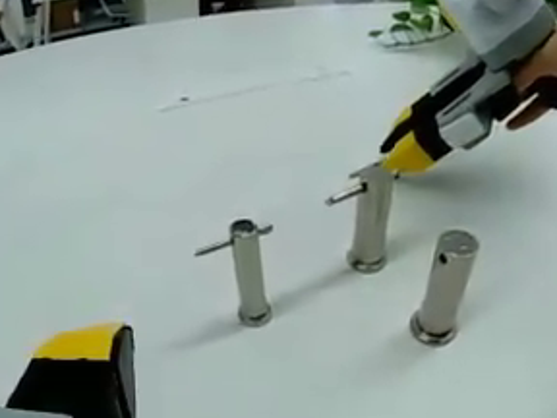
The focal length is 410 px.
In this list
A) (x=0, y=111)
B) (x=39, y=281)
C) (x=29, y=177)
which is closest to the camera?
(x=39, y=281)

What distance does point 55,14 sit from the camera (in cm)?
381.7

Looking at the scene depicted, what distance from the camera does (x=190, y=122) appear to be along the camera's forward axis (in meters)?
0.435

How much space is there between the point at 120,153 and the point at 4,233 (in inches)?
5.70

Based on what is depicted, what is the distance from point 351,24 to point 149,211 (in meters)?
0.824

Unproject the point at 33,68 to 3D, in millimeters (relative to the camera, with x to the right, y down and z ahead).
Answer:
(-486, -246, 658)

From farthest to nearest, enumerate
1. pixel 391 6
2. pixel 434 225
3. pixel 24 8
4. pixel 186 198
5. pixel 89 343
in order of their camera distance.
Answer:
pixel 24 8 → pixel 391 6 → pixel 186 198 → pixel 434 225 → pixel 89 343

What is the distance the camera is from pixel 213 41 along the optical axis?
75.7 cm

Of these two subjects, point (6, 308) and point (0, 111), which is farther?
point (0, 111)

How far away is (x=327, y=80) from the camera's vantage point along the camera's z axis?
1.802 feet

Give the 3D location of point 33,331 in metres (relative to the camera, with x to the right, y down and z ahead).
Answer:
(-0.148, 0.077, 0.207)

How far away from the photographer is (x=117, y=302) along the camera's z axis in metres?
0.231

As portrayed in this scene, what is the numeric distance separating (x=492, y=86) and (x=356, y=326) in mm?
185

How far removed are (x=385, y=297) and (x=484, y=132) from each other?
5.52 inches

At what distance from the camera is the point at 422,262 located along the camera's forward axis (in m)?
0.255

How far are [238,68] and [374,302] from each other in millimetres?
468

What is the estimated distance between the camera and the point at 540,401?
0.161 metres

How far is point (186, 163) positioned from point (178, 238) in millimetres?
105

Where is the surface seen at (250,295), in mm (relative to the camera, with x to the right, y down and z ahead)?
(-15, 45, 210)

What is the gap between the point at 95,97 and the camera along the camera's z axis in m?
0.512

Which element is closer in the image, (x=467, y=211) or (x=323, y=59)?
(x=467, y=211)

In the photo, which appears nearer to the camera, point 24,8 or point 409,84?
point 409,84

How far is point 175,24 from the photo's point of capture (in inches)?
37.05
